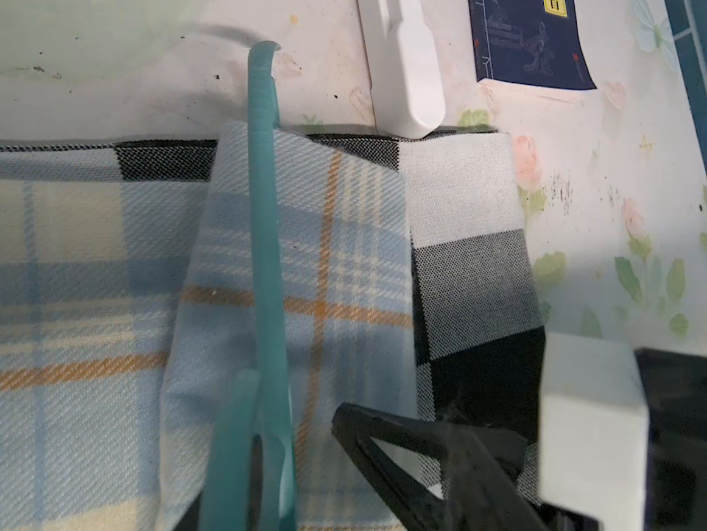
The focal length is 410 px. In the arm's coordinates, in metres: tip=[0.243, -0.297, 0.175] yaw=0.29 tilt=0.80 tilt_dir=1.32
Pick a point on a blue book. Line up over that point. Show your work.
Blue book: pixel (528, 51)
Spot straight below the gripper: (225, 355)
Error right in the image ≈ 0.261 m
Error up in the image ≈ 0.239 m
Image right, in the arm's axes = (cos(yaw), sin(yaw)) = (cos(0.29), sin(0.29)) = (0.958, 0.286)
Image up, in the arm's axes = (-sin(yaw), cos(yaw)) = (-0.286, 0.958)
Move = error right · image right + error up · image up = 0.261 · (0.958, 0.286) + 0.239 · (-0.286, 0.958) = (0.182, 0.304) m
Goal = tip + move = (0.243, -0.297) + (0.182, 0.304) = (0.425, 0.007) m
Length of the move = √(0.182² + 0.304²) = 0.354 m
Lined up already (within 0.02 m)? 0.354 ≥ 0.02, so no
